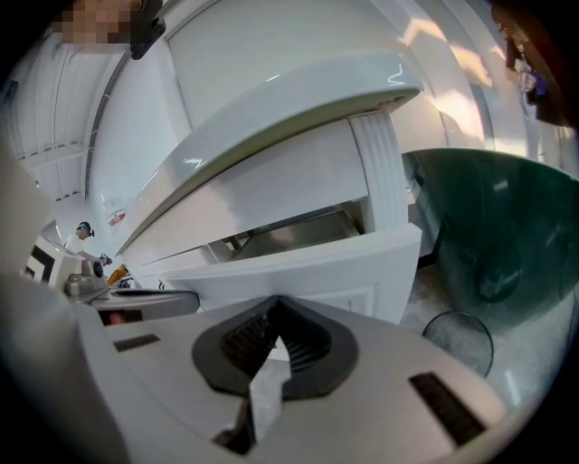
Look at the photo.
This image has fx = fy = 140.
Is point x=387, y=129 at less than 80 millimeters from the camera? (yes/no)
no
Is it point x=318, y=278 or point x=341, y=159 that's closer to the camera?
point x=318, y=278
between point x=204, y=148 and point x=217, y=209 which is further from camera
point x=217, y=209
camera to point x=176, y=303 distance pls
99 millimeters
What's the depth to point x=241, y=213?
184 millimeters
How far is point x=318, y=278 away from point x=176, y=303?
130 millimeters
